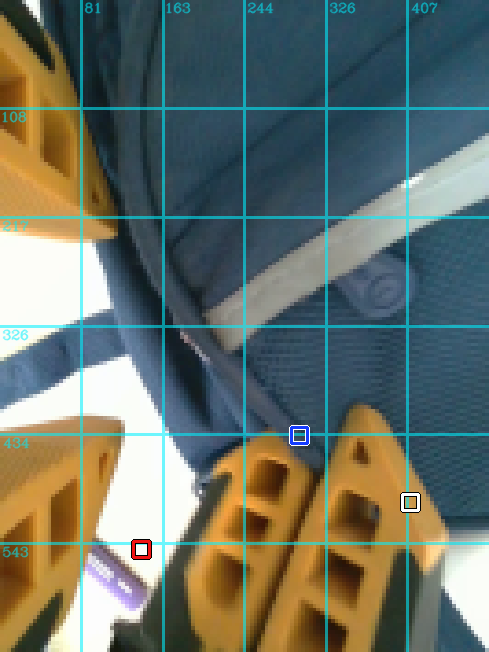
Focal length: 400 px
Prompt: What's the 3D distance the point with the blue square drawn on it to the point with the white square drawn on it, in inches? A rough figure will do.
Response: 1 inch

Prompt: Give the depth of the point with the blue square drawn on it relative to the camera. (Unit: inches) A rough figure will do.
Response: 3 inches

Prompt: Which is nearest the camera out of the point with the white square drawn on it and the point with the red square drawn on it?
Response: The point with the white square drawn on it

